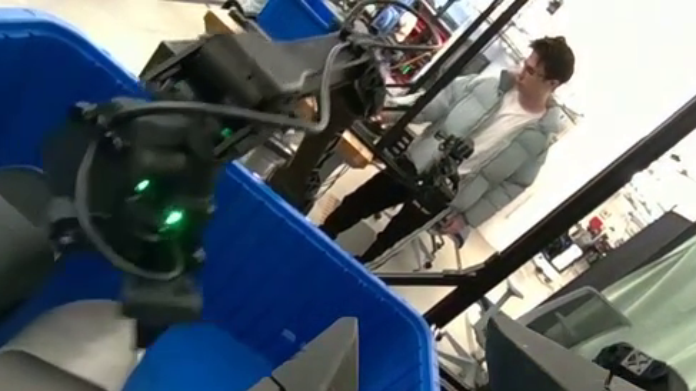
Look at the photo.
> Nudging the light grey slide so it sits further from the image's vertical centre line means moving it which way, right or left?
left
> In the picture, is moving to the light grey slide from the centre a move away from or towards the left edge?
towards
